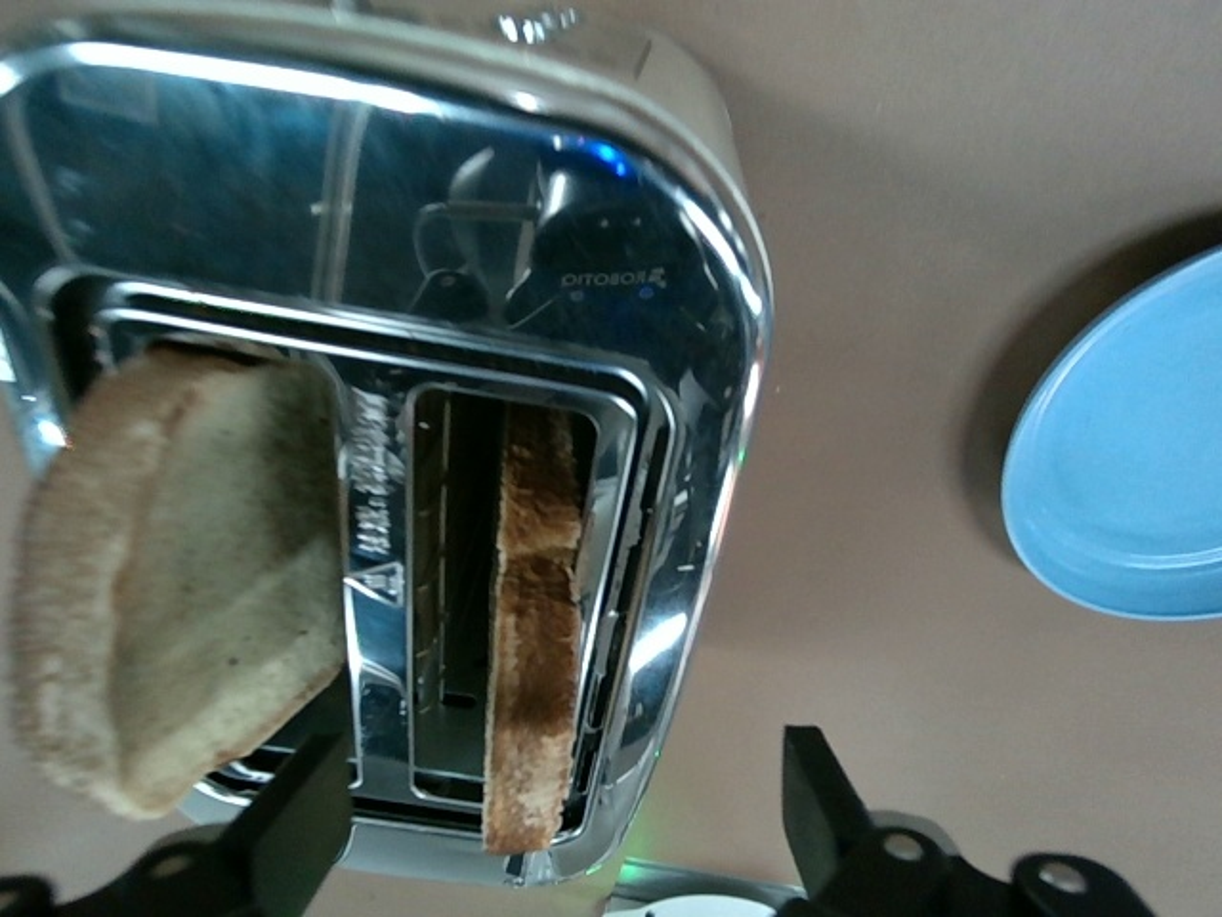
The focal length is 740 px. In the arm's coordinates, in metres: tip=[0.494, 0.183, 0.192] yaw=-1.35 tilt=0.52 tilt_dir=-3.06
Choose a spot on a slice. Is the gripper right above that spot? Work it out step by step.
Slice: pixel (180, 619)
Spot straight below the gripper: (570, 746)
Error right in the image: about -0.073 m
Error up in the image: about 0.042 m
Image right, in the arm's axes = (cos(yaw), sin(yaw)) = (cos(-1.35), sin(-1.35)) = (0.219, -0.976)
Image up, in the arm's axes = (-sin(yaw), cos(yaw)) = (0.976, 0.219)
Move = error right * image right + error up * image up = -0.073 * (0.219, -0.976) + 0.042 * (0.976, 0.219) = (0.025, 0.080) m
Target = tip + move = (0.494, 0.183) + (0.025, 0.080) = (0.519, 0.263) m
Length of the move = sqrt(0.025^2 + 0.080^2) = 0.084 m
Lined up (within 0.02 m)? 0.084 >= 0.02, so no
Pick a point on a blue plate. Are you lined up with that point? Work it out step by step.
Blue plate: pixel (1114, 459)
Spot straight below the gripper: (570, 746)
Error right in the image: about 0.224 m
Error up in the image: about -0.047 m (measured in the arm's xy plane; from this camera angle, the point appears above the landing spot)
Image right, in the arm's axes = (cos(yaw), sin(yaw)) = (cos(-1.35), sin(-1.35)) = (0.219, -0.976)
Image up, in the arm's axes = (-sin(yaw), cos(yaw)) = (0.976, 0.219)
Move = error right * image right + error up * image up = 0.224 * (0.219, -0.976) + (-0.047) * (0.976, 0.219) = (0.003, -0.229) m
Target = tip + move = (0.494, 0.183) + (0.003, -0.229) = (0.497, -0.046) m
Length of the move = sqrt(0.003^2 + (-0.229)^2) = 0.229 m
Lined up (within 0.02 m)? 0.229 >= 0.02, so no
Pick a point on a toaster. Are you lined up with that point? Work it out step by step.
Toaster: pixel (472, 209)
Spot straight below the gripper: (570, 746)
Error right in the image: about -0.013 m
Error up in the image: about 0.112 m
Image right, in the arm's axes = (cos(yaw), sin(yaw)) = (cos(-1.35), sin(-1.35)) = (0.219, -0.976)
Image up, in the arm's axes = (-sin(yaw), cos(yaw)) = (0.976, 0.219)
Move = error right * image right + error up * image up = -0.013 * (0.219, -0.976) + 0.112 * (0.976, 0.219) = (0.106, 0.037) m
Target = tip + move = (0.494, 0.183) + (0.106, 0.037) = (0.600, 0.220) m
Length of the move = sqrt(0.106^2 + 0.037^2) = 0.112 m
Lined up (within 0.02 m)? 0.112 >= 0.02, so no
